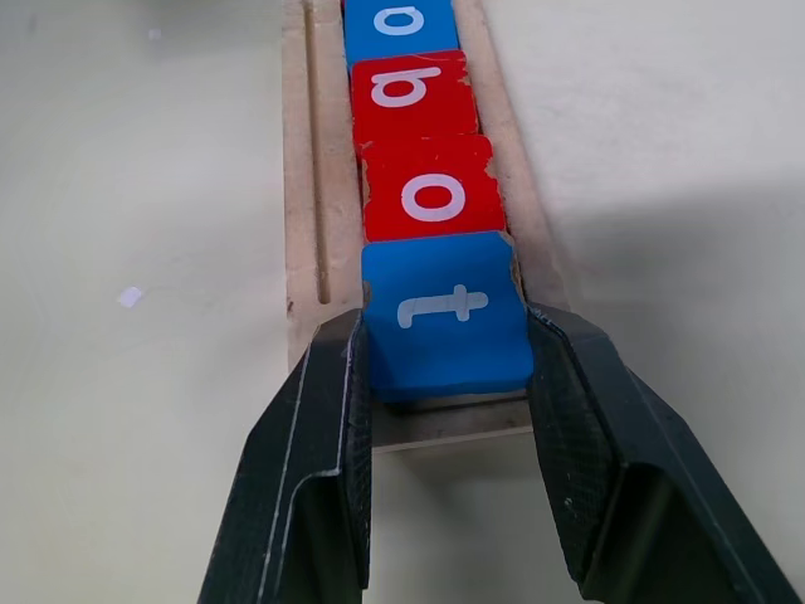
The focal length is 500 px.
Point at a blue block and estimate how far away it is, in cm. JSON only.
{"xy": [445, 311], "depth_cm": 9.2}
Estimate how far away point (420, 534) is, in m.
0.09
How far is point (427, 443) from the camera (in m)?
0.10
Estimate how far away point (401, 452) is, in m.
0.10
